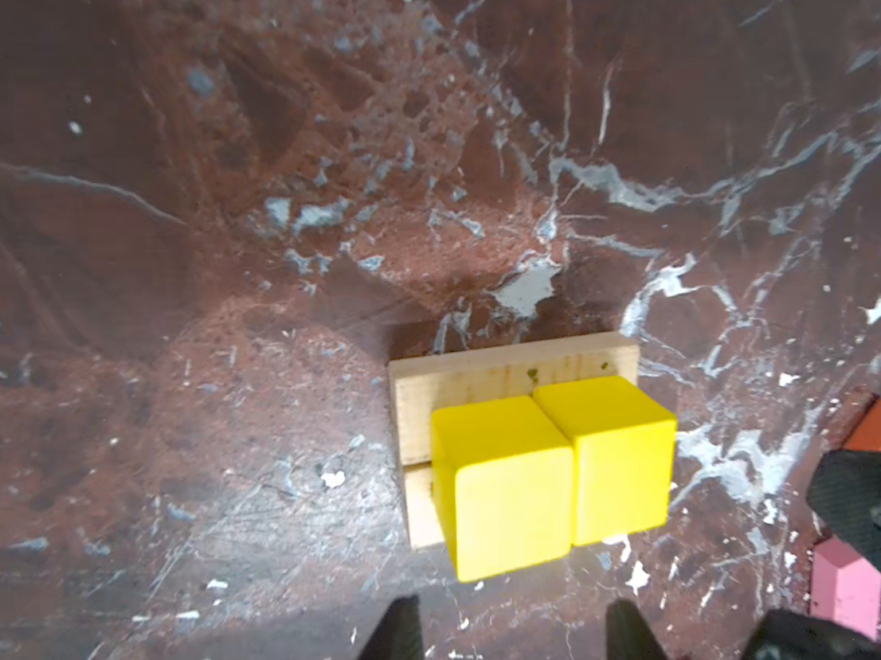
<question>If this photo were printed on thin paper and viewed through the back against a light, would the yellow cube near [622, 431] appear to the right or left of the pink brick near [845, 579]?</question>
<answer>right</answer>
<question>Sweeping your gaze down the frame from its upper edge, which would you notice first, the yellow cube near [622, 431] or the pink brick near [845, 579]?</question>
<answer>the yellow cube</answer>
<question>Of the yellow cube near [622, 431] or the pink brick near [845, 579], which would a right-moving sweep hit last?</question>
<answer>the pink brick</answer>
<question>Would the lens need a shorter focus distance for the yellow cube near [622, 431] than for the pink brick near [845, 579]?</question>
<answer>yes</answer>
